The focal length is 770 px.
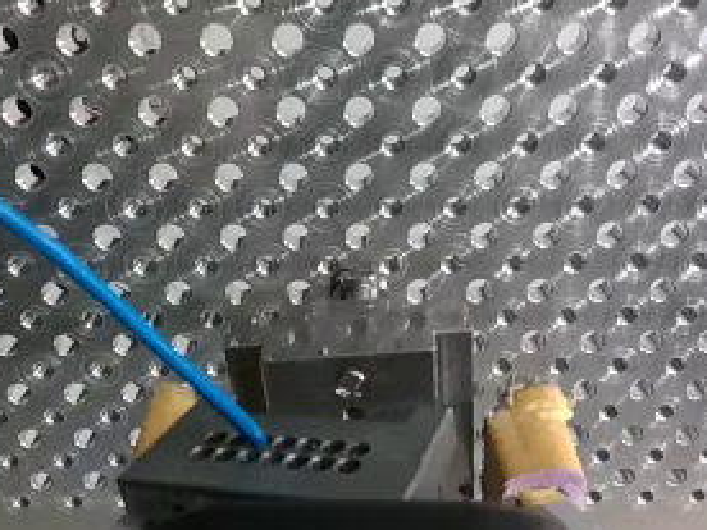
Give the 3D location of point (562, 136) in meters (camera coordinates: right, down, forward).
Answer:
(0.065, -0.040, 0.244)

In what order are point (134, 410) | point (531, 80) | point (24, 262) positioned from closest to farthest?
point (531, 80), point (24, 262), point (134, 410)

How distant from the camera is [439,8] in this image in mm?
228

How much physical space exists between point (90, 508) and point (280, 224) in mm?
138

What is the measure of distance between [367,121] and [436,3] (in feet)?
0.13

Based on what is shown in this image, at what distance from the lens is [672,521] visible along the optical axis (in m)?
0.31

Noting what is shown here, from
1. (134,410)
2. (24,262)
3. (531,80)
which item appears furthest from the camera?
(134,410)

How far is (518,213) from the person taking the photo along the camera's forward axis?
0.26 metres

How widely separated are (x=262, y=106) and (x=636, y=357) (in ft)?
0.52

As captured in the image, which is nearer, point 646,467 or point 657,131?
point 657,131

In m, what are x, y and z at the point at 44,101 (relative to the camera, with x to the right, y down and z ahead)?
(-0.094, -0.050, 0.238)

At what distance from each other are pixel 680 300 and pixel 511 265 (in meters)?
0.06

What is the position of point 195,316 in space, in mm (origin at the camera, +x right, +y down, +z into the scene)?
(-55, 18, 270)

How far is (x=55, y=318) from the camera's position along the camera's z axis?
270 mm

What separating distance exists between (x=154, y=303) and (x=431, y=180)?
10.4 centimetres

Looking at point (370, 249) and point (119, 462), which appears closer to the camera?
point (370, 249)

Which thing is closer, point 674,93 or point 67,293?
point 674,93

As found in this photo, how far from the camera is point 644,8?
228mm

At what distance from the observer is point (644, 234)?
0.845ft

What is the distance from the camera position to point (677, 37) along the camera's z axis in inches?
9.10

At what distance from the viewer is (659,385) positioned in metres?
0.28

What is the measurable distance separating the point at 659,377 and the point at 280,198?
152 mm

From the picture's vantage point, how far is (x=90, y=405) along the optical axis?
282 millimetres
